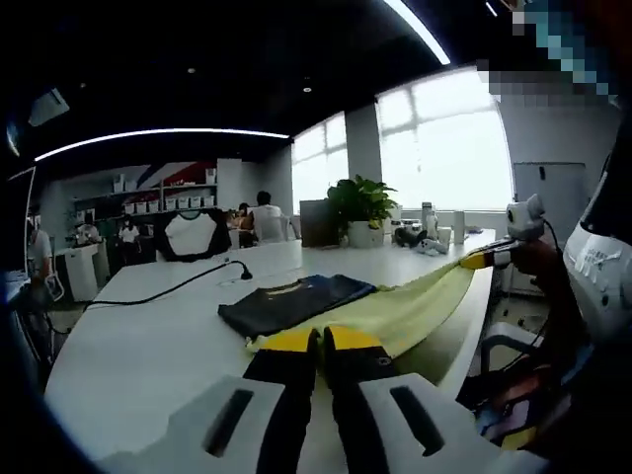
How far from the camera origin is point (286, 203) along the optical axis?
4.77 m

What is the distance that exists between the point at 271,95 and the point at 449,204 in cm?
299.7

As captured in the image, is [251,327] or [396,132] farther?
[396,132]

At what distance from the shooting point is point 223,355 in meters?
0.24

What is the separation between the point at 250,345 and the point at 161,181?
16.885ft

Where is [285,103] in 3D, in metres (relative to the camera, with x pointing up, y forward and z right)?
(2.207, 2.949, -0.621)

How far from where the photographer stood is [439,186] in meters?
2.18

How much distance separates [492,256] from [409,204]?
2465 millimetres

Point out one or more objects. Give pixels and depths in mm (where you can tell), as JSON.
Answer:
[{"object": "potted plant", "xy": [360, 207], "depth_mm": 1022}, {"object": "folded dark blue garment", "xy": [296, 301], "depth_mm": 394}, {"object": "pale yellow garment", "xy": [415, 311]}, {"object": "white table", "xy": [148, 345]}, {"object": "small stand", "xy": [242, 272]}]

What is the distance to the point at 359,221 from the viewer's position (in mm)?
1042

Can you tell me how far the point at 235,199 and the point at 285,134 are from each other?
210.0 centimetres

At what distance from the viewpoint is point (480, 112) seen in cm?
151.6

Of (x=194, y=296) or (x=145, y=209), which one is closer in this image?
(x=194, y=296)

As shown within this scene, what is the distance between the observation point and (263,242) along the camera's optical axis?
286.8 centimetres

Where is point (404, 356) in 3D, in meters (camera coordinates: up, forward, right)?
(-0.160, 0.223, 0.107)

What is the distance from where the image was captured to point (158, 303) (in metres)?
0.37

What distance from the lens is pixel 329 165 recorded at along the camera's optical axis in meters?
3.62

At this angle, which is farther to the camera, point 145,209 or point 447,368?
point 145,209
